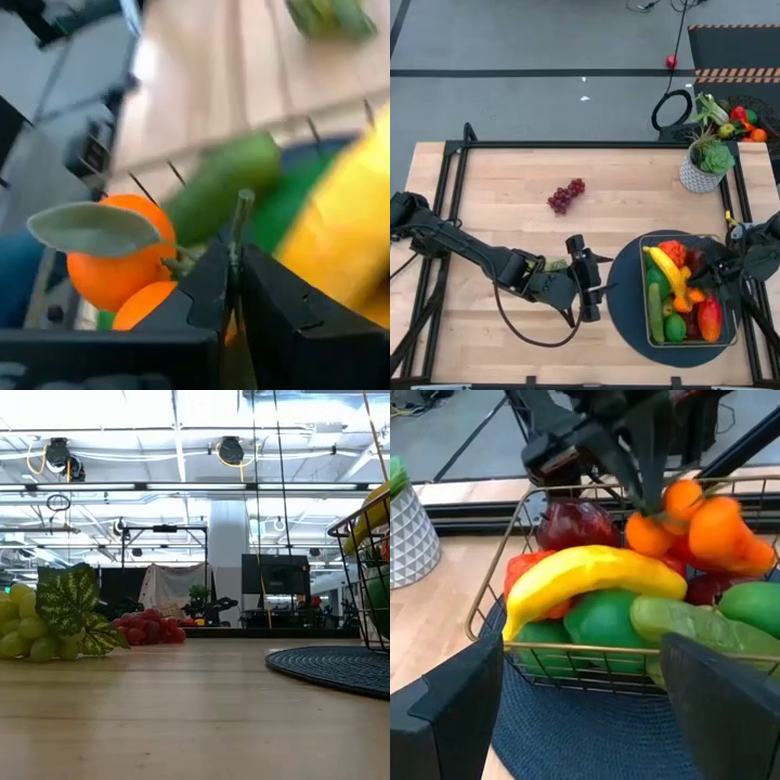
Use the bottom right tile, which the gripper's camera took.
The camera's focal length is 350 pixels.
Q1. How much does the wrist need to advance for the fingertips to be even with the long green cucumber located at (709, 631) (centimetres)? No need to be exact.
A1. 12 cm or so.

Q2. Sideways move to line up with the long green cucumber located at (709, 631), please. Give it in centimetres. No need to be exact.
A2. 10 cm to the right to line up with the long green cucumber located at (709, 631).

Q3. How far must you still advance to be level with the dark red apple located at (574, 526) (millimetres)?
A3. 252 mm from the fingertips.

